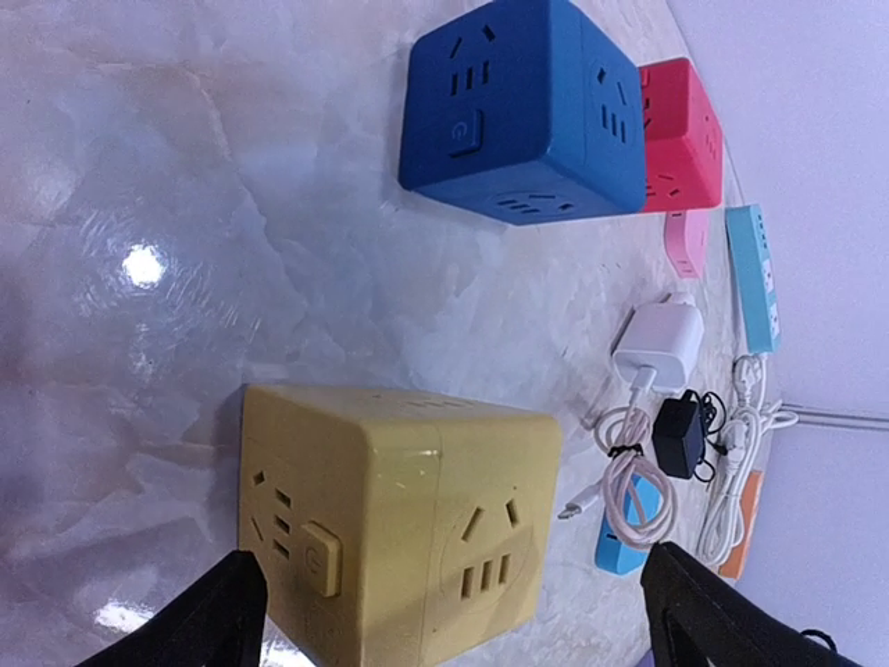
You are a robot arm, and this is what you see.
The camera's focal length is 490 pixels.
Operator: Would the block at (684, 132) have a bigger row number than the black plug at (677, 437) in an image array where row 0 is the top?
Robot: no
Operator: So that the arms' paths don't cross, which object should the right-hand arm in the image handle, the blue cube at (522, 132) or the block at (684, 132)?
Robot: the block
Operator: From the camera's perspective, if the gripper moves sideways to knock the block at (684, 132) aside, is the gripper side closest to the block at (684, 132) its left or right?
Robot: right
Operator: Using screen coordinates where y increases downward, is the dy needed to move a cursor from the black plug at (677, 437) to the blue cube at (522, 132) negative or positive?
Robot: negative
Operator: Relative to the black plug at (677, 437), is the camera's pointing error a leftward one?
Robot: yes
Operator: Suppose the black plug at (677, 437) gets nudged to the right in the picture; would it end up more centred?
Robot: no
